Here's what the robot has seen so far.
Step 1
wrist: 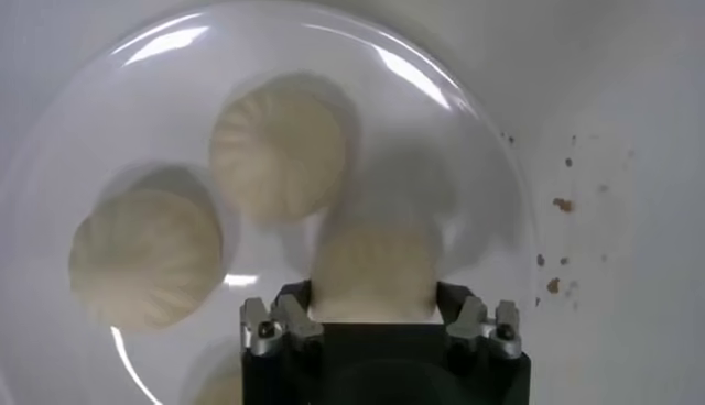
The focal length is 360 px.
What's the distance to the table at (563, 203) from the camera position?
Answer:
about 24.8 centimetres
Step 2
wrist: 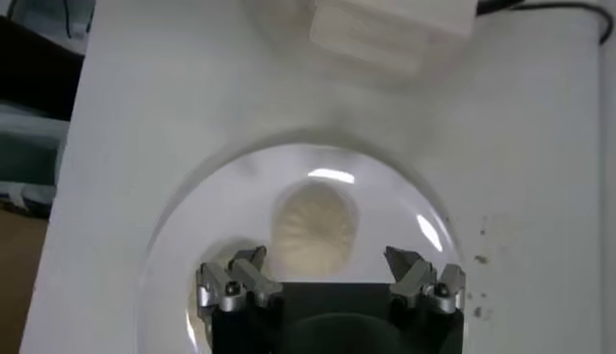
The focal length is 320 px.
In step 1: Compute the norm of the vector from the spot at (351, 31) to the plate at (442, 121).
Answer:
about 8.0 centimetres
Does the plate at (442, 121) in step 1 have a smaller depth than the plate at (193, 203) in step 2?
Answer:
yes
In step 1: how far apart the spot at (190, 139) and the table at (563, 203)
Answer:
about 25.2 centimetres
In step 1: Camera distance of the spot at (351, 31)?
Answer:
about 22.1 centimetres
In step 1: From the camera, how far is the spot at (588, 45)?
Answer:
about 24.8 centimetres
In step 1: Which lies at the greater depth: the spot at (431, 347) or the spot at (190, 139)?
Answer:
the spot at (190, 139)
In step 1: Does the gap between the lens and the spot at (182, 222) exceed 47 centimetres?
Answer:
no
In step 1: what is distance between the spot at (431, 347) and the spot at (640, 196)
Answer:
about 20.7 centimetres
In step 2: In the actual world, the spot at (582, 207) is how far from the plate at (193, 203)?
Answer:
about 42.8 centimetres
